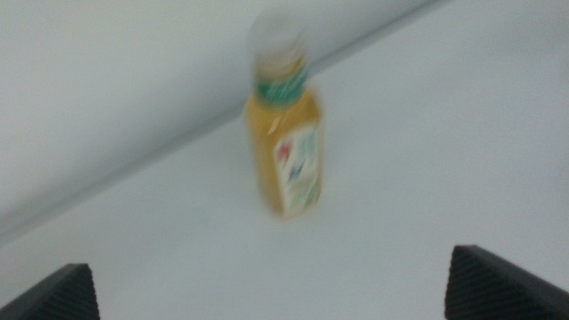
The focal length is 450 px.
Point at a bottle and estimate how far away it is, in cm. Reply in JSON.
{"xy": [282, 109], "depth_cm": 36.1}
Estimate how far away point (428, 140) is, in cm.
51.6
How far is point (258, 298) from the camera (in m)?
0.44
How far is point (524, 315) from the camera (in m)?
0.09
